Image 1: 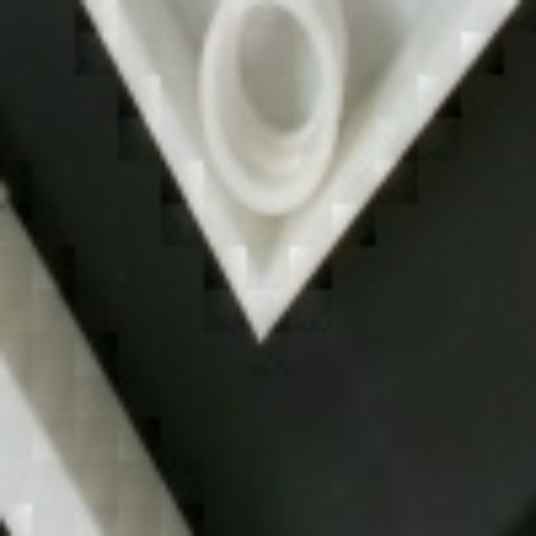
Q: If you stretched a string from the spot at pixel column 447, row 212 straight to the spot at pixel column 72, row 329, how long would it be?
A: 10.4 centimeters
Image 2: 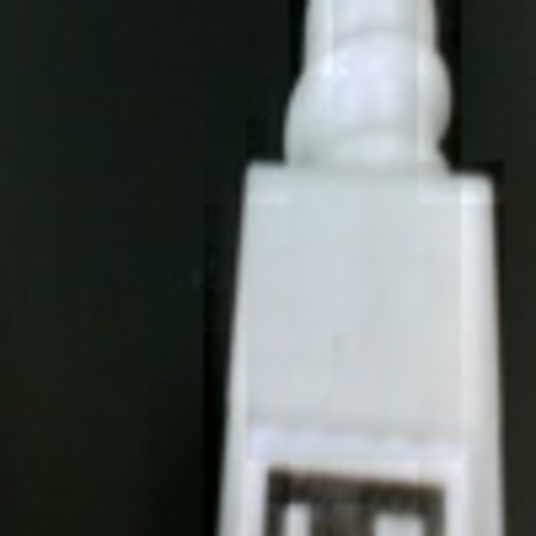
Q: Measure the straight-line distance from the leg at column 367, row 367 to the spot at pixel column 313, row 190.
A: 1.5 centimeters
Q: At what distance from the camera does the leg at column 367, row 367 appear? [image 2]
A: 9.4 centimeters
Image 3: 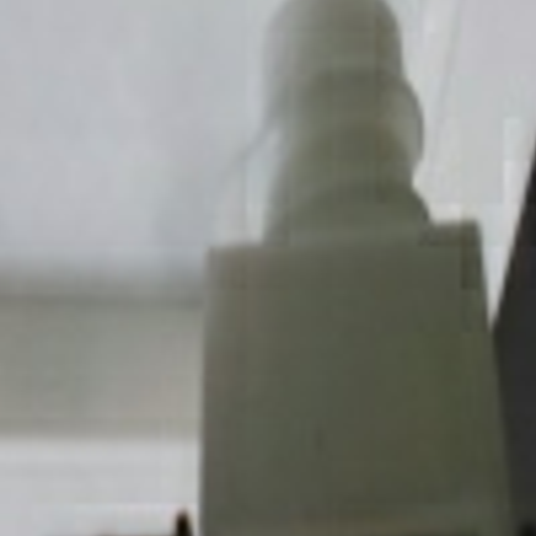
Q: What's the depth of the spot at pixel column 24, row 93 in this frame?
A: 19.1 centimeters
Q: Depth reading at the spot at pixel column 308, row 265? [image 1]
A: 19.3 centimeters
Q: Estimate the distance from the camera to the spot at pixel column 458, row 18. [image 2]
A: 14.7 centimeters
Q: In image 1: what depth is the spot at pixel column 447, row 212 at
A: 21.8 centimeters
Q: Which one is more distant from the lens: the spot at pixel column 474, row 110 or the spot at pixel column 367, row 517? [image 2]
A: The spot at pixel column 474, row 110
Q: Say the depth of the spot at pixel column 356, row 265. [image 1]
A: 22.6 centimeters
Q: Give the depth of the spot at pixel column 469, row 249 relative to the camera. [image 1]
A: 22.0 centimeters
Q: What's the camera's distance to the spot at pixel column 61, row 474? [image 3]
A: 20.7 centimeters
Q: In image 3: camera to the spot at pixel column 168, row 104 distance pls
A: 19.4 centimeters
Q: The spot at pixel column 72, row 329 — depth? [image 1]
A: 23.7 centimeters
